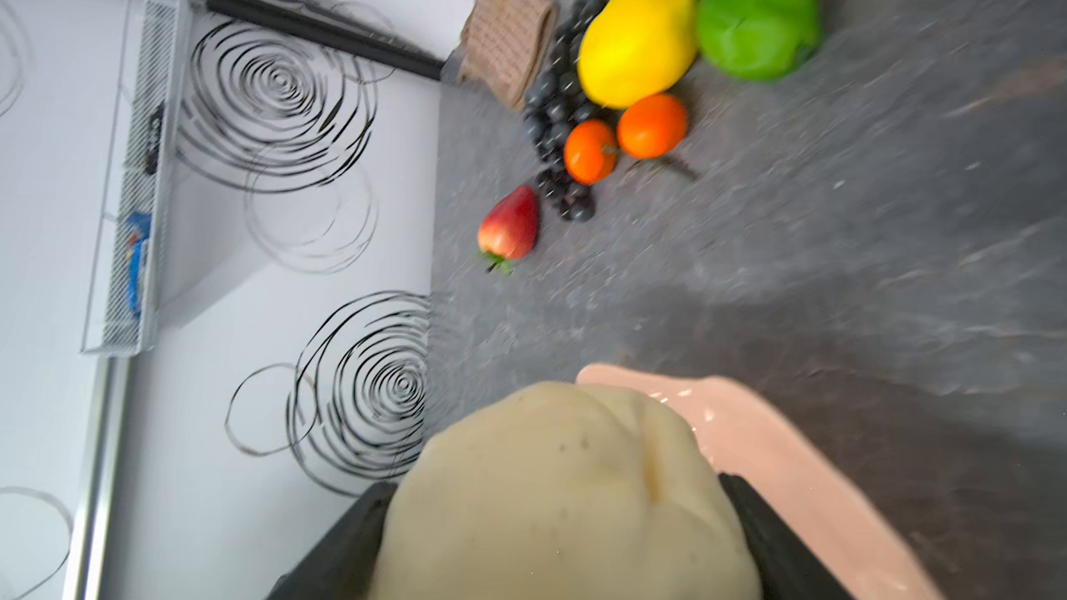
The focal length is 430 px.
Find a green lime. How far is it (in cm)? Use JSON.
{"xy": [758, 18], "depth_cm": 19.9}
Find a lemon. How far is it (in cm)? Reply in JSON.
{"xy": [639, 41], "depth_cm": 25.5}
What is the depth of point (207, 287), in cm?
62.4
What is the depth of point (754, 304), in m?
0.23
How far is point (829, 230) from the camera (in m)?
0.20
